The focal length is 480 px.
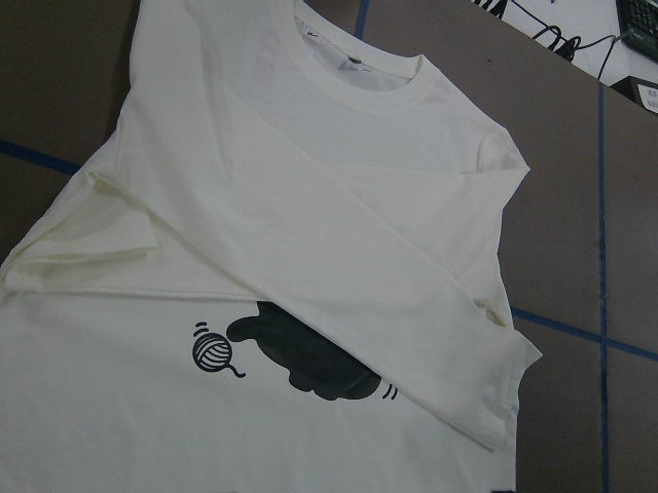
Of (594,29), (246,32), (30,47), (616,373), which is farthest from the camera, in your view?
(594,29)

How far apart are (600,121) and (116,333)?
698mm

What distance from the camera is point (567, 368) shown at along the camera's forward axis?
553 millimetres

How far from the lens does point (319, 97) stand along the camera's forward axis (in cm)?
48.6

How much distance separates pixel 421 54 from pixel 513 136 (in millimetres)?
157

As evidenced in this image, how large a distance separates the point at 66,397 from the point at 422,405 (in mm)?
300

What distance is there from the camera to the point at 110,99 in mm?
392

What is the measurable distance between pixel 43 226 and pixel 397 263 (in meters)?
0.307

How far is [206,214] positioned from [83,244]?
96 millimetres

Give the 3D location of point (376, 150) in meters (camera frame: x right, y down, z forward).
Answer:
(0.050, -0.104, 0.503)

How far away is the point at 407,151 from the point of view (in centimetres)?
52.2

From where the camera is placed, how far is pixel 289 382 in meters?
0.403

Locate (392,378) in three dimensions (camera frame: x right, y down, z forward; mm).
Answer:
(58, 121, 446)

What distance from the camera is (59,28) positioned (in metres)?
0.386

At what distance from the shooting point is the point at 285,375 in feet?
1.322

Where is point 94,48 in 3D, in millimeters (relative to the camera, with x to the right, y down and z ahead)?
(-195, -166, 395)

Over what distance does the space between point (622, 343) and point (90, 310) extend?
60.9 cm

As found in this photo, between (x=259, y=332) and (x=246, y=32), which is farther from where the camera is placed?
(x=246, y=32)

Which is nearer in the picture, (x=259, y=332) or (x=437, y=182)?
(x=259, y=332)

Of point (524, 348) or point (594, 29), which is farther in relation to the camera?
point (594, 29)

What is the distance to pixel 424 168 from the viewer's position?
20.73 inches

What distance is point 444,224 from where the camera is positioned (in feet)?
1.708

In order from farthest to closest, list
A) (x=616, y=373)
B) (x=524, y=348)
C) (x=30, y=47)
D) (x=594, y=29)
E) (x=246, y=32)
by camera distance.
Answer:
(x=594, y=29)
(x=616, y=373)
(x=524, y=348)
(x=246, y=32)
(x=30, y=47)
